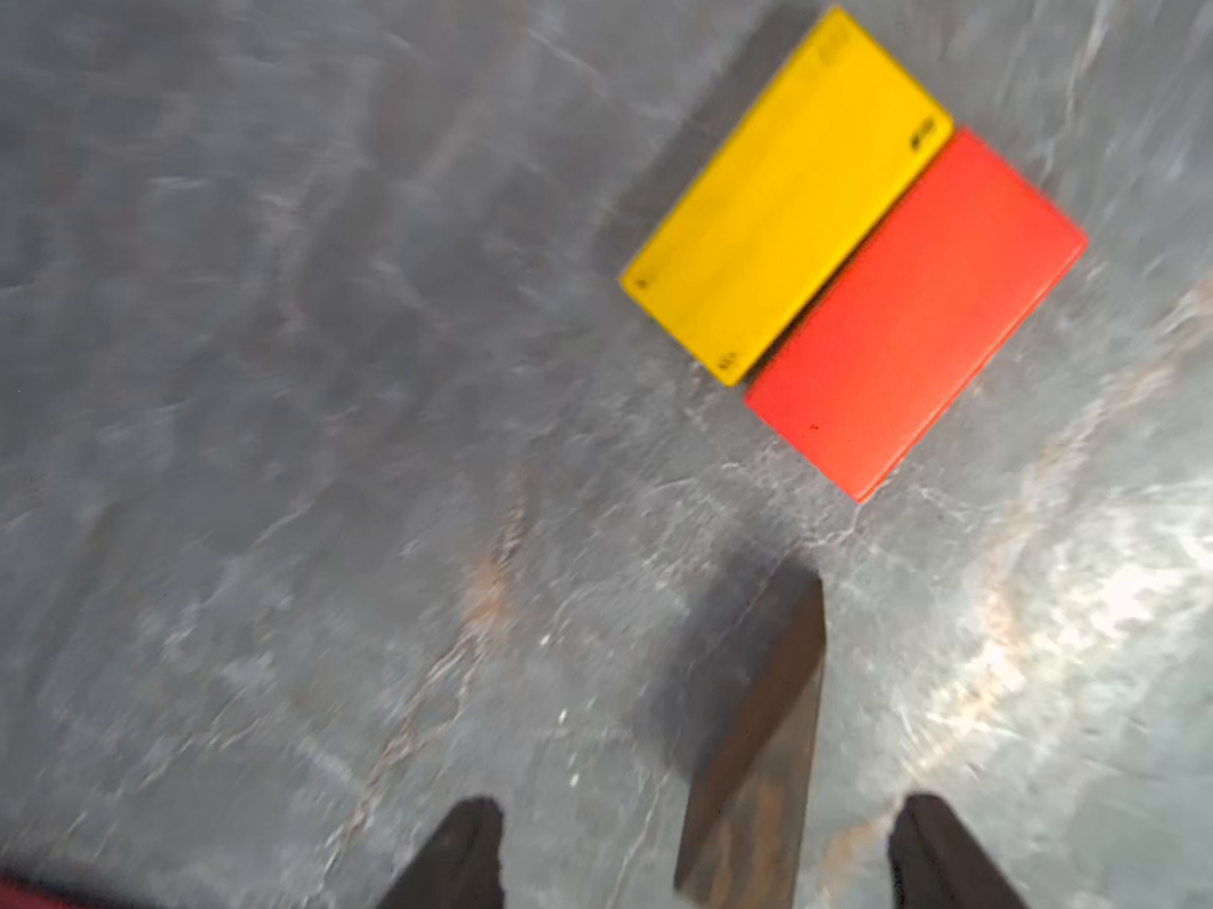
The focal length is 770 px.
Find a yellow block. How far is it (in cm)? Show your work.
Position in the image: (836, 139)
Opposite edges: (723, 146), (849, 253)
Size in pixels = sqrt((849 - 723)**2 + (253 - 146)**2) = 165 px
Physical size ~ 2.9 cm
Depth = focal length * physical size / size in pixels = 770 * 2.9 / 165 = 13.5 cm
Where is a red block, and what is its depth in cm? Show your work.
Position in the image: (973, 248)
Opposite edges: (849, 261), (976, 372)
Size in pixels = sqrt((976 - 849)**2 + (372 - 261)**2) = 169 px
Physical size ~ 3.0 cm
Depth = focal length * physical size / size in pixels = 770 * 3.0 / 169 = 13.7 cm
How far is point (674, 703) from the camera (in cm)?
17.7
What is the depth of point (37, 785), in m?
0.208
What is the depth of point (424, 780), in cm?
19.1
